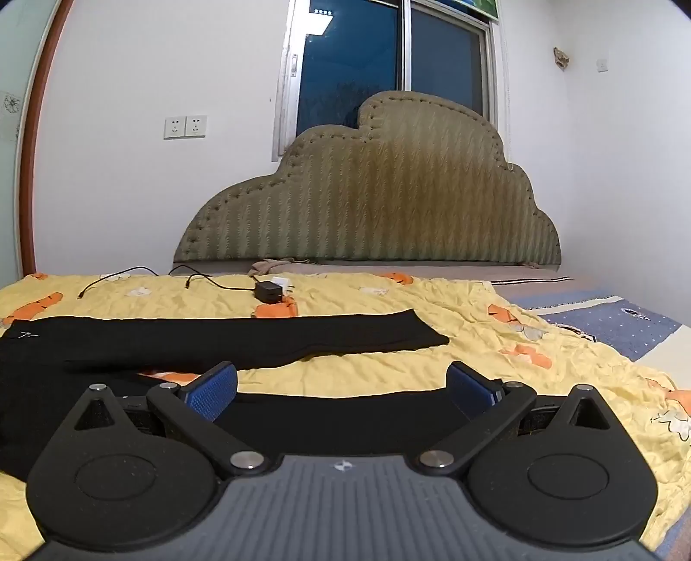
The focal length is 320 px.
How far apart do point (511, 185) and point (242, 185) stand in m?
1.356

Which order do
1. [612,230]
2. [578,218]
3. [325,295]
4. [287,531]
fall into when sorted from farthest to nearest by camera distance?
[578,218]
[612,230]
[325,295]
[287,531]

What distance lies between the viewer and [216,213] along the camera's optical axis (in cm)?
113.5

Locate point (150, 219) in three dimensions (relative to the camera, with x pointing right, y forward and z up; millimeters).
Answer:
(-771, 1087, 276)

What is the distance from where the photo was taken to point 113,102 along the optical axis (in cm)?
89.5

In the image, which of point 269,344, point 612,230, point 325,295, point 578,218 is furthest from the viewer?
point 578,218

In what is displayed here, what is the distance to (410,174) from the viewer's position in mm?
1326

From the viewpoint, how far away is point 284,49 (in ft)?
3.500

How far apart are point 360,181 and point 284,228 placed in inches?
14.28

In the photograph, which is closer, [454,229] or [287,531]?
[287,531]

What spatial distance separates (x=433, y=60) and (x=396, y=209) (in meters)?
0.861

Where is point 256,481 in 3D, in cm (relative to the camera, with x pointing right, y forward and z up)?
(-1.6, 4.9, -3.5)

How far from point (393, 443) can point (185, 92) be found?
53.68 inches

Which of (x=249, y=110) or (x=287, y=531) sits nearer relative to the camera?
(x=287, y=531)

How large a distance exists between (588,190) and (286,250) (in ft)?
6.090

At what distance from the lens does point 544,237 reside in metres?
1.689

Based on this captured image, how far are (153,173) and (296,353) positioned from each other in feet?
3.466

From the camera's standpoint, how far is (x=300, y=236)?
125.6 cm

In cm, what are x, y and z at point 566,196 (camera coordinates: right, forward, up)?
(146.9, 171.4, 62.0)

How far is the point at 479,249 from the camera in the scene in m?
1.543

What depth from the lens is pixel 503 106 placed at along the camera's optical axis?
142.0 centimetres

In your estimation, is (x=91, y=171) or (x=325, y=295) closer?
(x=325, y=295)

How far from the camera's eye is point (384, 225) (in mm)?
1351
